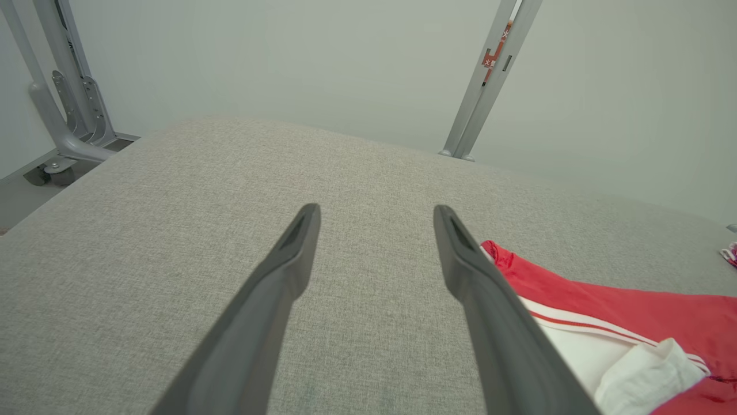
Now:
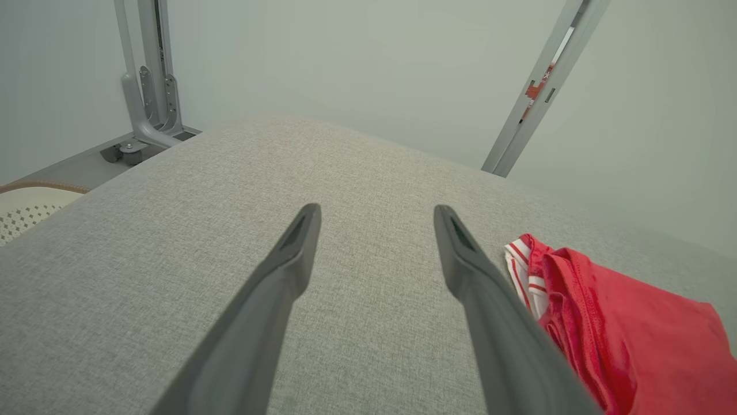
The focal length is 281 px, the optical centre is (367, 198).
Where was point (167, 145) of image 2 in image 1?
[99, 159]
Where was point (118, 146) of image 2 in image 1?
[43, 167]
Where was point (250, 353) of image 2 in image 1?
on the gripper
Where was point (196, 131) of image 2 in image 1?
[132, 137]
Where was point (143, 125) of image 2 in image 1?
[66, 140]
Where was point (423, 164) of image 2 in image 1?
[376, 160]
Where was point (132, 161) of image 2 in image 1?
[62, 181]
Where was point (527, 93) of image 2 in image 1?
[484, 63]
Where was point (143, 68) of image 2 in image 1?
[55, 73]
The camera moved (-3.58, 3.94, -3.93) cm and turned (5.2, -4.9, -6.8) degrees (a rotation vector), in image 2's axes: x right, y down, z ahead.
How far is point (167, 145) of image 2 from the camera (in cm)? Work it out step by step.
Match in image 1: (99, 159)
Lens distortion: too large to triangulate
Estimated depth ≈ 81.8 cm
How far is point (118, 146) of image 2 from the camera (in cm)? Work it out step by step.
Match in image 1: (43, 167)
Lens distortion: too large to triangulate
Estimated depth ≈ 78.3 cm
